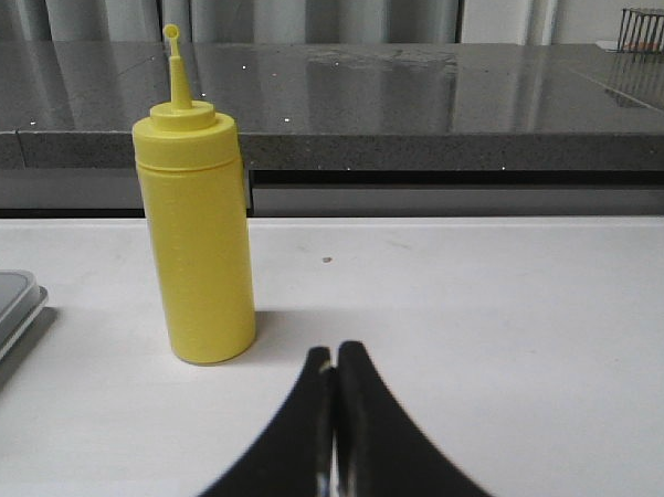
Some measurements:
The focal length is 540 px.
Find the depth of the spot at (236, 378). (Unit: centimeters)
37.0 cm
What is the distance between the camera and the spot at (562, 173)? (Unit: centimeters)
58.5 cm
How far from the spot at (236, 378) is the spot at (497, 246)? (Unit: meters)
0.292 m
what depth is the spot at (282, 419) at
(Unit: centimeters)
8.4 cm
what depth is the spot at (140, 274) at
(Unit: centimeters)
48.8 cm
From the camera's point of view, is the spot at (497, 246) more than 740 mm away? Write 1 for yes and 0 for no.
0
